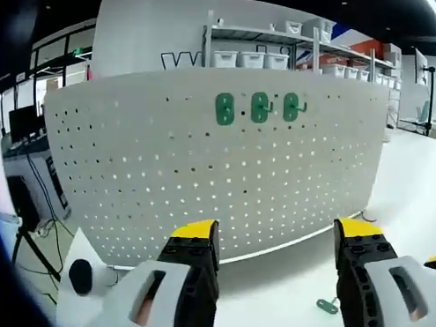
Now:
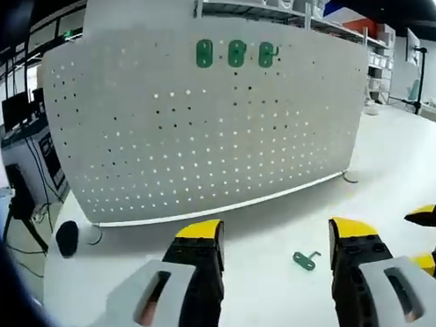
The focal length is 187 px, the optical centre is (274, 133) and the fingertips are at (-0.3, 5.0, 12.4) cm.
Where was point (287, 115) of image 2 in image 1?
[311, 166]
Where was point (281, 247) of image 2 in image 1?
[300, 295]
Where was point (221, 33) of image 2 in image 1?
[241, 85]
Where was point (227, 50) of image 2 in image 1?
[250, 105]
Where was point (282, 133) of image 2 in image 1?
[305, 184]
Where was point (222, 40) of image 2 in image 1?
[243, 92]
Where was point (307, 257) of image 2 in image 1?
[330, 303]
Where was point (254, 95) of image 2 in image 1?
[277, 150]
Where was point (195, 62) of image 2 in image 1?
[215, 118]
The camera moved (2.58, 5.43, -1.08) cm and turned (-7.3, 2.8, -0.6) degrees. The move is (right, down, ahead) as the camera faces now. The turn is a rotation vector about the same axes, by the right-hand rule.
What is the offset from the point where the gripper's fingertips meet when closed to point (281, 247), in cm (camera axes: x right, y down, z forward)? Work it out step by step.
In image 1: (300, 295)
Lens distortion: too large to triangulate
Depth by eye ≈ 29.6 cm
Right of the camera ≈ 1.2 cm
Down from the camera ≈ 20.7 cm
Offset = (right, down, depth) − fingertips = (1.2, 20.7, 29.6) − (-0.3, 5.0, 12.4) = (1.5, 15.7, 17.2) cm
Is that point where the fingertips would close? no
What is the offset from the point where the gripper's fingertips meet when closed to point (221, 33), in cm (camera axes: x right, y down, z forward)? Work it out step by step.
In image 1: (241, 85)
Lens distortion: too large to triangulate
Depth by eye ≈ 24.9 cm
Right of the camera ≈ -8.1 cm
Down from the camera ≈ -15.2 cm
Offset = (right, down, depth) − fingertips = (-8.1, -15.2, 24.9) − (-0.3, 5.0, 12.4) = (-7.8, -20.2, 12.5) cm
Is that point where the fingertips would close? no
